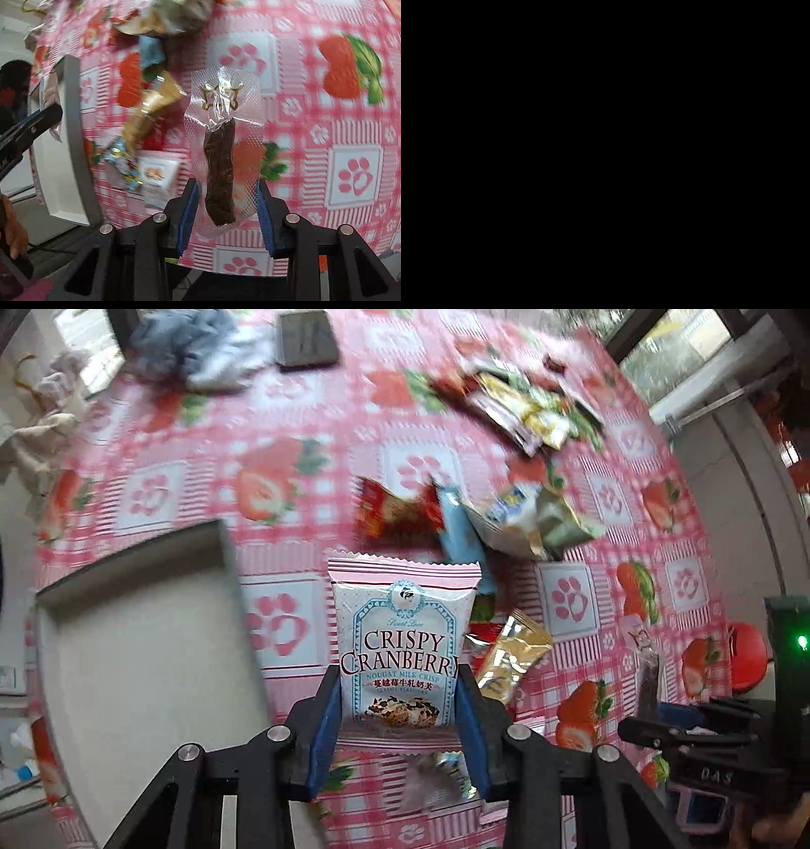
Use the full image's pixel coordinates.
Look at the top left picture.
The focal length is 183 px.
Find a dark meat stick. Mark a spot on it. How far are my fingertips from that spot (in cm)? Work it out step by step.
Where the fingertips would meet: pixel (225, 185), depth ≈ 12.9 cm
Dark meat stick: pixel (222, 168), depth ≈ 10.4 cm
Forward = object depth - fingertip depth = 10.4 - 12.9 = -2.5 cm
Right of the fingertips ≈ -0.2 cm
Down from the fingertips ≈ -1.7 cm
Total distance = √(forward² + right² + down²) = √((-2.5)² + (-0.2)² + (-1.7)²) = 3.0 cm
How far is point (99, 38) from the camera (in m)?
0.214
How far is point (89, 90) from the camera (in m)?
0.219
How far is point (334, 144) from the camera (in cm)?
16.3
